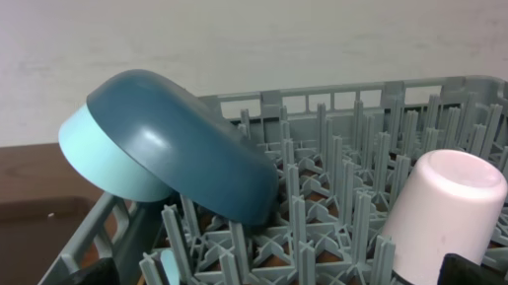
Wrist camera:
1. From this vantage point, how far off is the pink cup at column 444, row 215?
Roughly 206 millimetres.
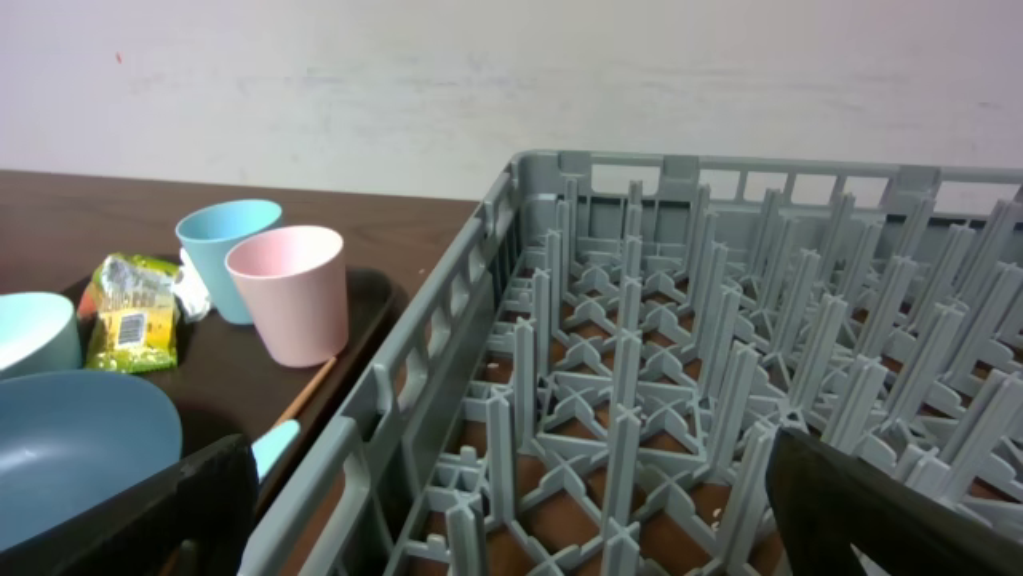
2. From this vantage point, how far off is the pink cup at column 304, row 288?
Roughly 335 millimetres.
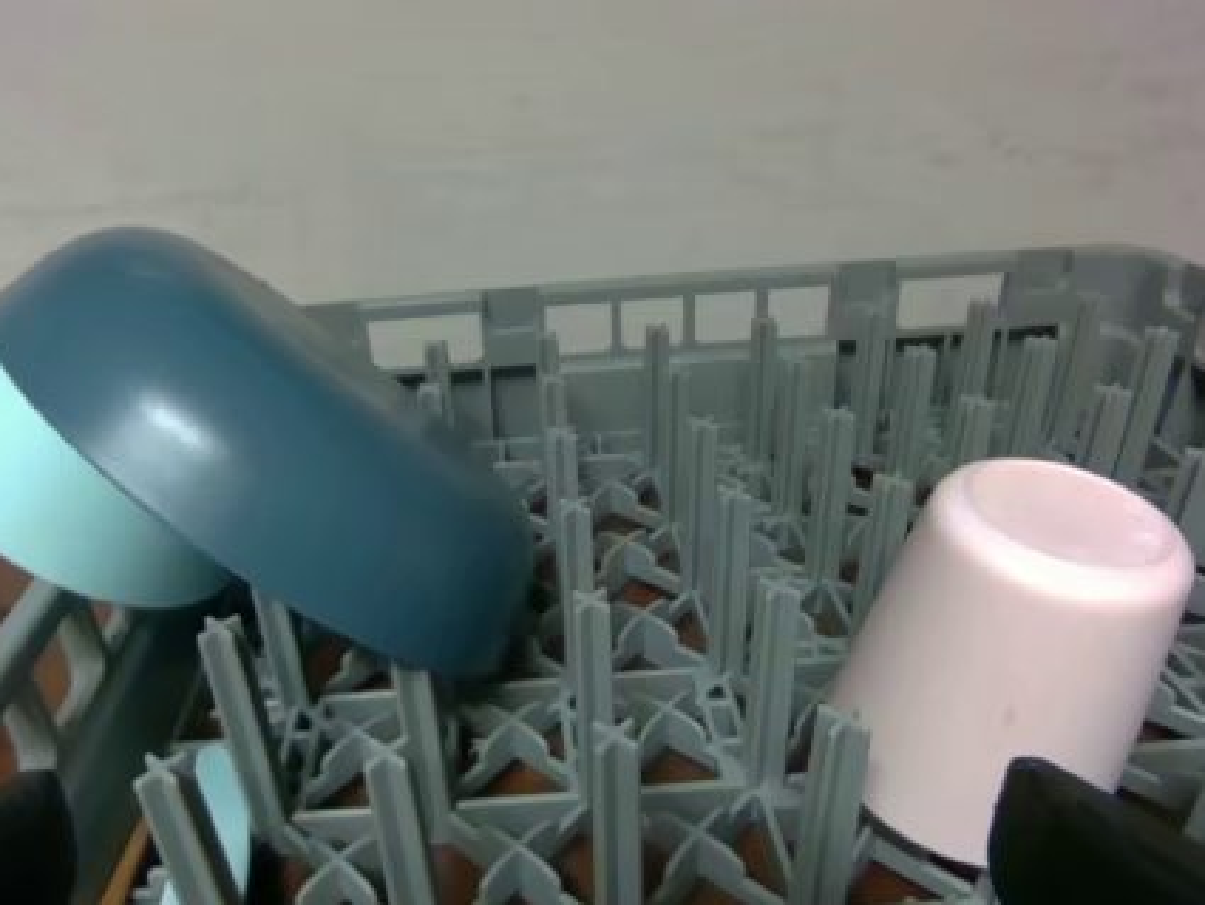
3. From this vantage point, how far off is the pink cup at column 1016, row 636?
Roughly 204 millimetres.
